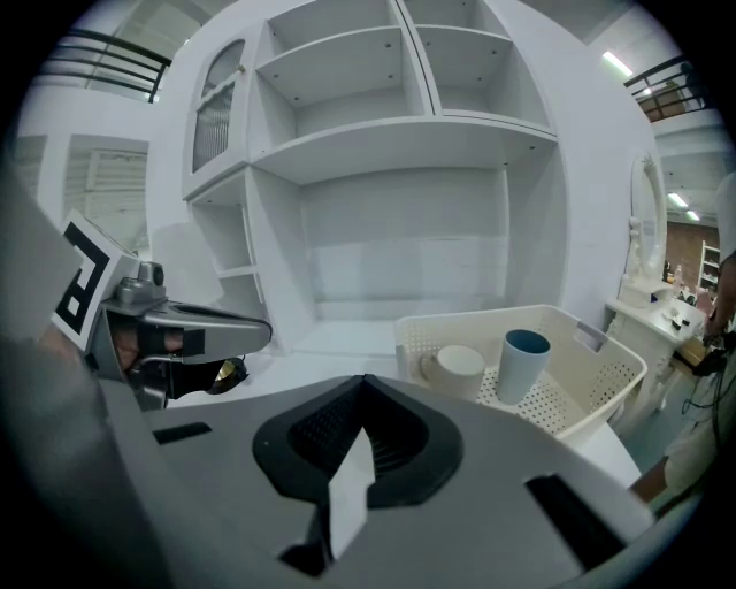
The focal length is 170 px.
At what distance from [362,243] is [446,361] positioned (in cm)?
44.4

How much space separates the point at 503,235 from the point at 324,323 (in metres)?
0.693

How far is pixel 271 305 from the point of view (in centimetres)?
40.7

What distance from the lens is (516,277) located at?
453 millimetres

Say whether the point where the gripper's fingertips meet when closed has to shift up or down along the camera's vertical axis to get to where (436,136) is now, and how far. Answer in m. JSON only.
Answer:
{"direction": "up", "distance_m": 0.381}

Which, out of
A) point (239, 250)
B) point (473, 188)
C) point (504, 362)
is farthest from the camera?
point (239, 250)

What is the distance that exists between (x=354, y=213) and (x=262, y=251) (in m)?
0.314

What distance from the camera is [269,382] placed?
1.154 feet

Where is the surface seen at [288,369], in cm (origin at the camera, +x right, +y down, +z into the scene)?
(-20.3, 19.9, 39.7)

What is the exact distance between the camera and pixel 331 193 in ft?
1.757

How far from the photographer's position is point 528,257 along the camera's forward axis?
0.389m

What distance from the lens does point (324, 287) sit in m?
0.642

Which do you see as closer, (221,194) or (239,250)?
(221,194)

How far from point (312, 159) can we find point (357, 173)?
0.572 ft

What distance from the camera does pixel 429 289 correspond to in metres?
0.575

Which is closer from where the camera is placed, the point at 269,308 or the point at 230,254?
the point at 269,308

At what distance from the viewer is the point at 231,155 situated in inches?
11.23

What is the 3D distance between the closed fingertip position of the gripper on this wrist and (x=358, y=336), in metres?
0.423

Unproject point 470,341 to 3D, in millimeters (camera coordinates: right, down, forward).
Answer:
(205, 99, 312)

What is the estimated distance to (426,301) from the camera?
1.884 feet

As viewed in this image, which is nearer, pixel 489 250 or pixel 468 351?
pixel 468 351

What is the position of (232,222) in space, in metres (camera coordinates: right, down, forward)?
(-0.505, -0.257, 0.528)

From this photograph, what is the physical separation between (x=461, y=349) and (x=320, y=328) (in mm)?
453

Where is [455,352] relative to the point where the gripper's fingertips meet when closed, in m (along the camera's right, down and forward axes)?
(0.157, 0.052, 0.164)

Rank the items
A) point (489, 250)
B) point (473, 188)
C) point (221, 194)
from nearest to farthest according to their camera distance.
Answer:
point (221, 194) < point (473, 188) < point (489, 250)

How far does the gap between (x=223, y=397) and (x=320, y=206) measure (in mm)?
620

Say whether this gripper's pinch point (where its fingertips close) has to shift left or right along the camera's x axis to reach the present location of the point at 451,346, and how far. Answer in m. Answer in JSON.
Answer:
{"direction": "right", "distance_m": 0.155}
